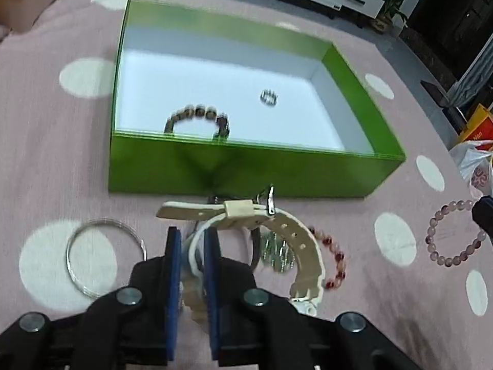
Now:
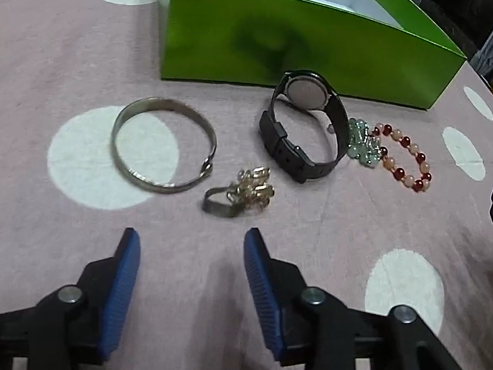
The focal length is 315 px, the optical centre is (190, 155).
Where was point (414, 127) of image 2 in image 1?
[344, 222]
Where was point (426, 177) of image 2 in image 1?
[340, 276]
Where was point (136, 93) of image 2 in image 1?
[87, 207]
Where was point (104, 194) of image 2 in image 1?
[61, 300]
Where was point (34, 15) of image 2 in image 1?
[2, 103]
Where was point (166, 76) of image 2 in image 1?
[113, 189]
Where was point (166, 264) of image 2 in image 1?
hidden
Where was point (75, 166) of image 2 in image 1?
[39, 274]
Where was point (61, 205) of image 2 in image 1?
[30, 305]
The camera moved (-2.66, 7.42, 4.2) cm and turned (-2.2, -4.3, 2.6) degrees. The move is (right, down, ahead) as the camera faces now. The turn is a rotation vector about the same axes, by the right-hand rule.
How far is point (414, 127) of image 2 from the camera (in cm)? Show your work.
In image 1: (344, 222)
Lens distortion: too large to triangulate
Depth ≈ 23.4 cm
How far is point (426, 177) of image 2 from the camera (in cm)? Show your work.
In image 1: (340, 276)
Lens distortion: too large to triangulate
Depth ≈ 19.5 cm
